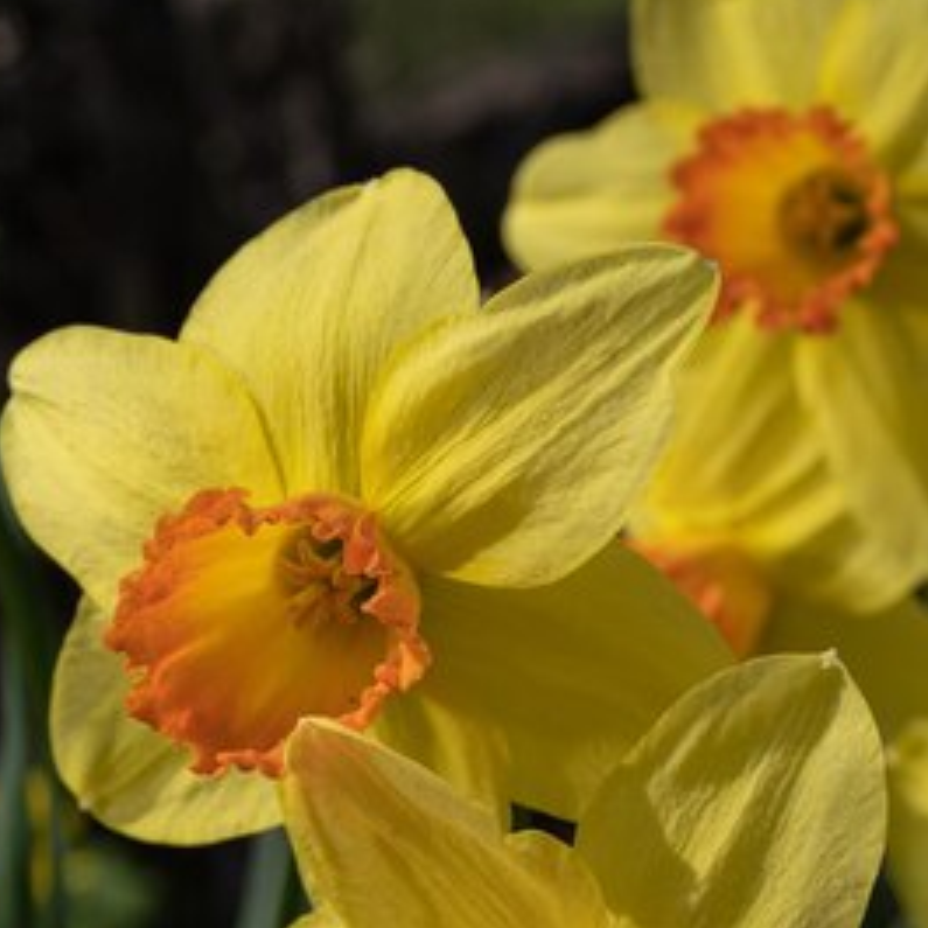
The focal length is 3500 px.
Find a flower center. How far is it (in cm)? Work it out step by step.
Position in the image: (264, 625)
Edges: (127, 663), (414, 583)
Apparent size = √((414 − 127)² + (663 − 583)²) = 298 px
Real size ≈ 3.0 cm
Depth = focal length × real size / apparent size = 3500 × 3.0 / 298 = 35.2 cm
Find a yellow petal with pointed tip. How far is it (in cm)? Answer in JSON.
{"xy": [737, 842], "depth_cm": 33.5}
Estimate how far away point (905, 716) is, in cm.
42.7
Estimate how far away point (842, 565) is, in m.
0.42
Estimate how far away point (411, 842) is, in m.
0.33
